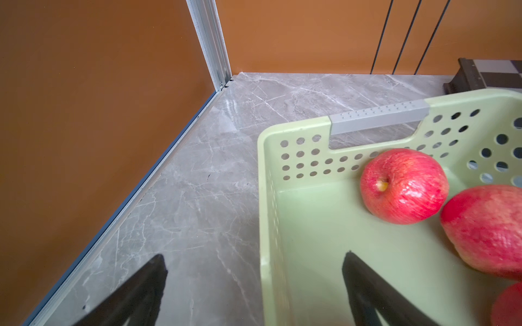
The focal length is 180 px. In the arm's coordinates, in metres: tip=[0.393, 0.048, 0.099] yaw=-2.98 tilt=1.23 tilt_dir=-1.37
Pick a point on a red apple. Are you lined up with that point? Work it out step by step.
Red apple: pixel (405, 187)
Going straight down, the gripper lands at: (257, 267)
Gap right in the image ~ 0.121 m
Gap up in the image ~ 0.060 m
Image right, in the arm's axes = (cos(yaw), sin(yaw)) = (cos(-2.98), sin(-2.98)) = (-0.987, -0.161)
Image up, in the arm's axes = (-sin(yaw), cos(yaw)) = (0.161, -0.987)
Move = gap right * image right + gap up * image up = 0.121 * (-0.987, -0.161) + 0.060 * (0.161, -0.987) = (-0.110, -0.079) m
New position = tip + move = (0.393, 0.048) + (-0.110, -0.079) = (0.283, -0.031) m
Distance to move = sqrt((-0.110)**2 + (-0.079)**2) = 0.135 m
Lined up (within 0.02 m)? 0.135 >= 0.02, so no
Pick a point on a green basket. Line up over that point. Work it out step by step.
Green basket: pixel (316, 221)
Going straight down, the gripper lands at: (257, 267)
Gap right in the image ~ 0.052 m
Gap up in the image ~ 0.057 m
Image right, in the arm's axes = (cos(yaw), sin(yaw)) = (cos(-2.98), sin(-2.98)) = (-0.987, -0.161)
Image up, in the arm's axes = (-sin(yaw), cos(yaw)) = (0.161, -0.987)
Move = gap right * image right + gap up * image up = 0.052 * (-0.987, -0.161) + 0.057 * (0.161, -0.987) = (-0.042, -0.065) m
New position = tip + move = (0.393, 0.048) + (-0.042, -0.065) = (0.351, -0.017) m
Distance to move = sqrt((-0.042)**2 + (-0.065)**2) = 0.077 m
Lined up to begin with (within 0.02 m)? 0.077 >= 0.02, so no
